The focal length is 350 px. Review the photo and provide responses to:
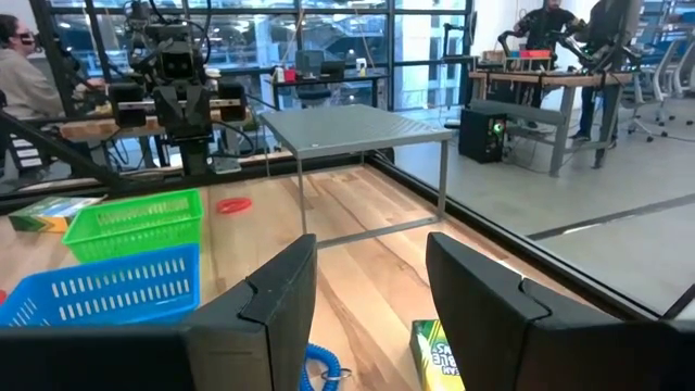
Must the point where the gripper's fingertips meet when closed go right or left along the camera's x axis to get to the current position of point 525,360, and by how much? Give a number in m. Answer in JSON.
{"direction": "right", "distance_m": 0.021}

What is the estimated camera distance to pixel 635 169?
3.231 metres

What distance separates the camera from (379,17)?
14.355ft

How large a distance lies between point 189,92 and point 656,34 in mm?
5165

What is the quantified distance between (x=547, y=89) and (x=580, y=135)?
2.392 ft

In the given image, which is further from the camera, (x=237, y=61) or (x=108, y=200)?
(x=237, y=61)

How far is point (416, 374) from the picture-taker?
0.282 meters

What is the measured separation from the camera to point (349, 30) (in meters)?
4.363

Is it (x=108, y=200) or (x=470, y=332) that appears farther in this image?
(x=108, y=200)

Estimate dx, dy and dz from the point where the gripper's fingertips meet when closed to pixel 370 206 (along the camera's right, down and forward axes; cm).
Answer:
(3.3, 0.2, 48.0)

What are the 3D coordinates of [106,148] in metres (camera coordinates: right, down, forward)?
(-1.066, -0.207, 1.571)

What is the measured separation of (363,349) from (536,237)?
2.215m

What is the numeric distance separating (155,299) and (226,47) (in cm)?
435.9

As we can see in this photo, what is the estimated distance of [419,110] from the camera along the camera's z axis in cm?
484.0

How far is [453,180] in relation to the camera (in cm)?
316.4

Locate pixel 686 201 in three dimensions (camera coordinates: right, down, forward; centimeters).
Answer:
(252.3, 5.2, 258.0)

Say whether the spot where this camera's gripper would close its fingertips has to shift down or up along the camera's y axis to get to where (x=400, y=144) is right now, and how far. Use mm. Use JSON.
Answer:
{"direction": "up", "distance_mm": 83}

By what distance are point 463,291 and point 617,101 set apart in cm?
404.4

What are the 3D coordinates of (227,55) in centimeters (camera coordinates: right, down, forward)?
(-139.0, -164.1, 416.9)

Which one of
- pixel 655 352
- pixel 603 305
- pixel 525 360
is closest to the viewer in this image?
pixel 655 352

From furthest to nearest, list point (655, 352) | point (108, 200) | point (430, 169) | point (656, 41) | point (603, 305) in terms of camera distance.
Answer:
point (656, 41) > point (430, 169) > point (108, 200) > point (603, 305) > point (655, 352)

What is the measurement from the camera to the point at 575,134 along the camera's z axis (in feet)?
11.737

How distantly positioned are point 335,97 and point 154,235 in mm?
4887

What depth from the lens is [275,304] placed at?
64mm

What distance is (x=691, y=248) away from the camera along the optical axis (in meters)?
1.992

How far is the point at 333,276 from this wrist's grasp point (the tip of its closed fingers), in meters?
0.311

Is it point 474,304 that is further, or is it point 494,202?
point 494,202
